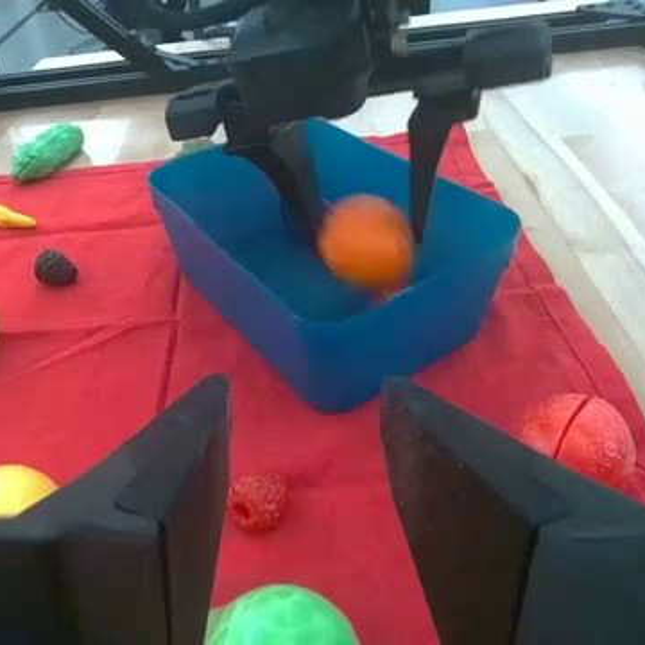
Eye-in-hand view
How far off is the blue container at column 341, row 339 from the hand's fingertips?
14.1 cm
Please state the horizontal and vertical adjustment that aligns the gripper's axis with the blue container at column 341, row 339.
2.9 cm to the right, 3.9 cm down
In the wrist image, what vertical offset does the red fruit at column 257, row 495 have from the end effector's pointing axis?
9.6 cm down
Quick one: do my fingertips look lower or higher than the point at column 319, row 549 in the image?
higher
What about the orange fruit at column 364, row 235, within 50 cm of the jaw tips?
yes
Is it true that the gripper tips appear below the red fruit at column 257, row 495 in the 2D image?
no
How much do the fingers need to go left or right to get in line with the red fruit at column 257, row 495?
0.7 cm to the left
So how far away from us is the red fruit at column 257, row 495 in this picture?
24.0 cm
